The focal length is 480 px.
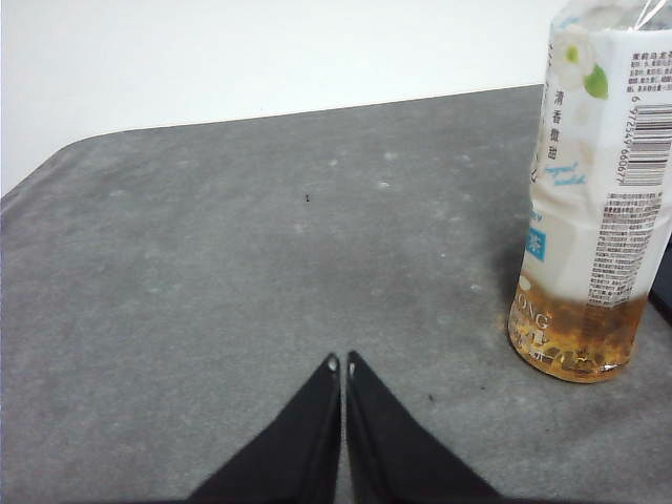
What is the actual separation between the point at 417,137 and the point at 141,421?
0.424 m

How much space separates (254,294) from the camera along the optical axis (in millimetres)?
339

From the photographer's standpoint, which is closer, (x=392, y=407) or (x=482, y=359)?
(x=392, y=407)

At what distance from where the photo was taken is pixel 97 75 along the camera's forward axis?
0.632m

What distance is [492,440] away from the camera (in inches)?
8.99

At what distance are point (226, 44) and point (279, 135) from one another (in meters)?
0.140

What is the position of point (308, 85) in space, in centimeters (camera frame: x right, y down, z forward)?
(-4.8, -22.8, 65.1)

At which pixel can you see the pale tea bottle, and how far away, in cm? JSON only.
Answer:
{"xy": [599, 189], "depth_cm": 19.3}

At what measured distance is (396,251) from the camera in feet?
1.204

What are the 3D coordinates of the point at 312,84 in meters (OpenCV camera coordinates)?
(-0.042, -0.229, 0.650)

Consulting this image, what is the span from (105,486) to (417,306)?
198mm

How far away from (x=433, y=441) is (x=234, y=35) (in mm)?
635

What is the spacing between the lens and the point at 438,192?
0.441 meters

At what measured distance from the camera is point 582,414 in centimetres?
23.6

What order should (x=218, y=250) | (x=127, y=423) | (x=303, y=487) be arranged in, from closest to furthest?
(x=303, y=487) → (x=127, y=423) → (x=218, y=250)

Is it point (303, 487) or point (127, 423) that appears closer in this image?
point (303, 487)

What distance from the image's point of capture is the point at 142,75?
635mm

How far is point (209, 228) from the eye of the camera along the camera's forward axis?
0.423 meters
